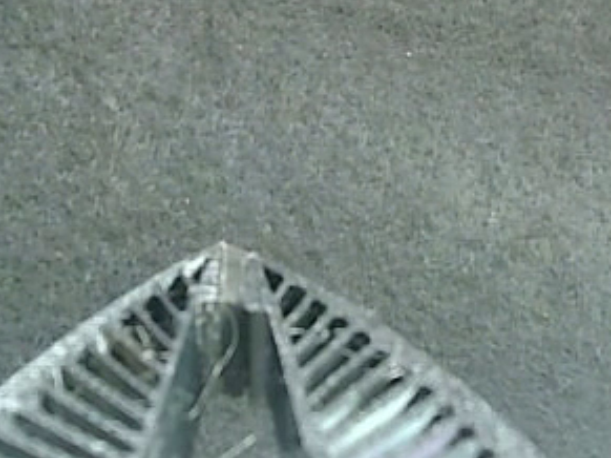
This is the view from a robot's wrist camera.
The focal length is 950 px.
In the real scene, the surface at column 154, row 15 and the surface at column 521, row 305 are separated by 9.3 cm, point to point.
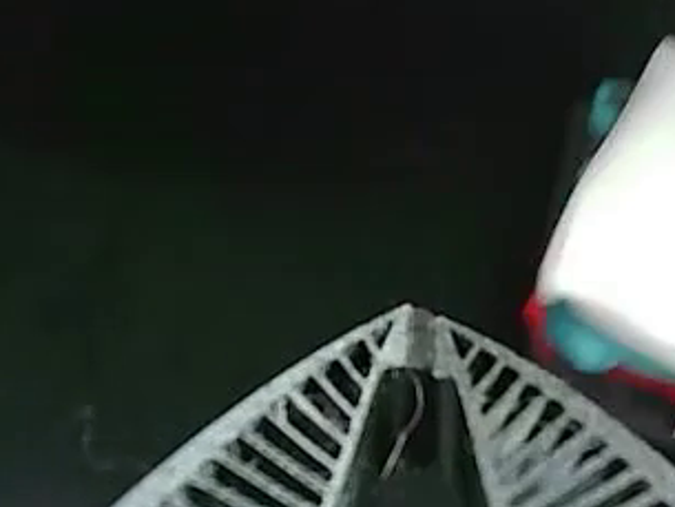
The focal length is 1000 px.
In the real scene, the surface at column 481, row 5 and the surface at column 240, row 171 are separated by 16.2 cm, point to point.
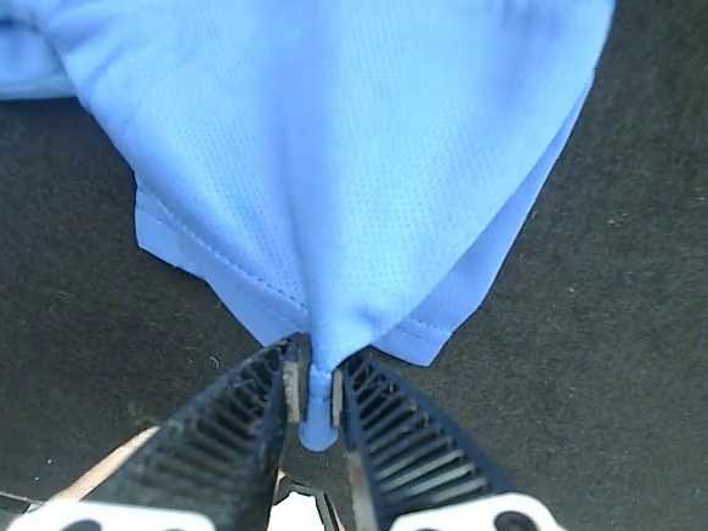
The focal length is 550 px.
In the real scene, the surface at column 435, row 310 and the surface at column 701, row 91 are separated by 10.5 cm, point to point.
